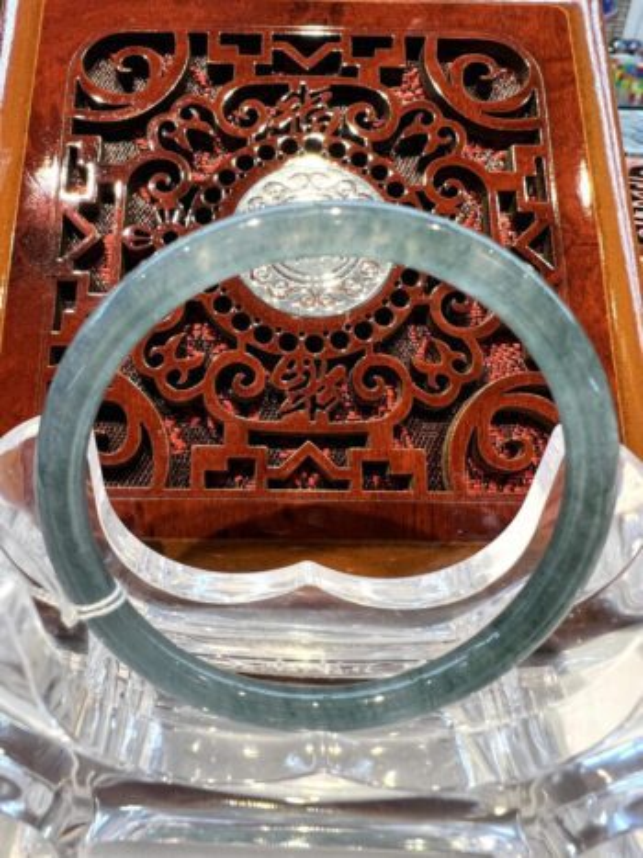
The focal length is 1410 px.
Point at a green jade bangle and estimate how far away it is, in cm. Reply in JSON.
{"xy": [362, 241], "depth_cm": 16.9}
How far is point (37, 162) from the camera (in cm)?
25.0
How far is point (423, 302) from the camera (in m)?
0.247
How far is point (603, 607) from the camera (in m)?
0.197
